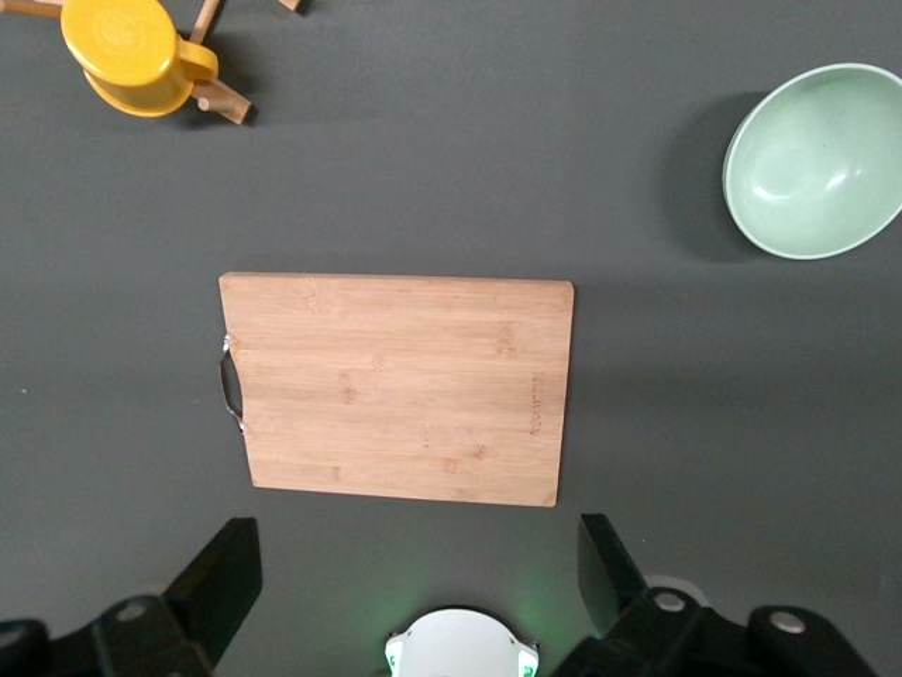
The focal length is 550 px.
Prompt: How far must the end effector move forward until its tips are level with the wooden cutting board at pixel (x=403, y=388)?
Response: approx. 37.1 cm

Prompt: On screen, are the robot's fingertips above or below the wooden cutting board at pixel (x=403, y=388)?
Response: below

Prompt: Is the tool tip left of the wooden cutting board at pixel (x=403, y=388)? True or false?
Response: false

